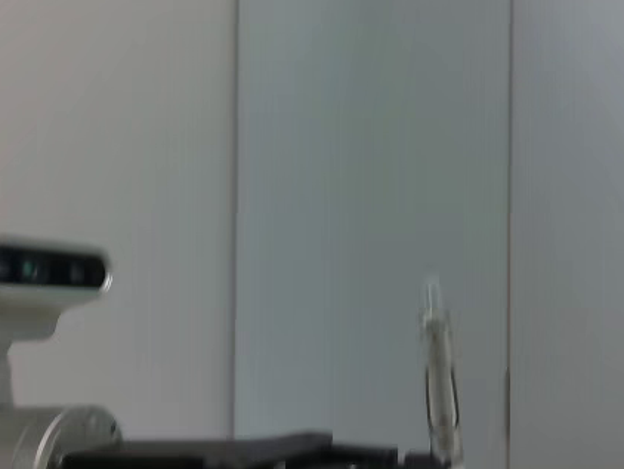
<question>what depth is the spot at [380, 54] at</question>
<answer>around 81.8 cm</answer>
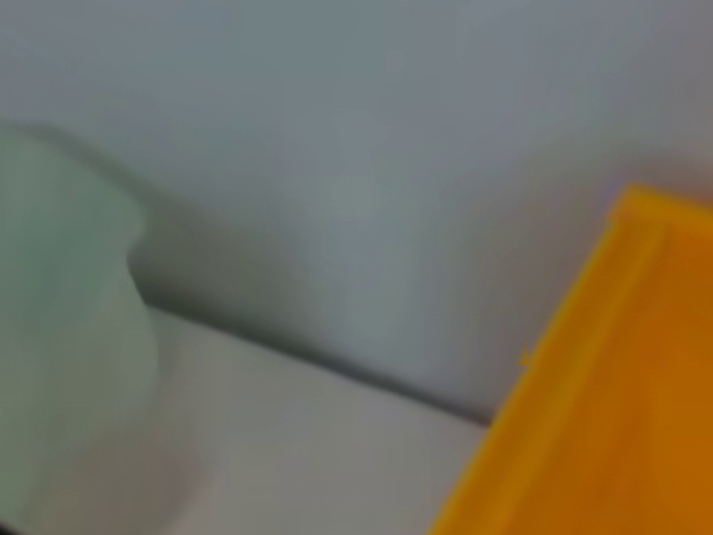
<question>what depth is the spot at [479, 195] at</question>
<answer>around 35.9 cm</answer>
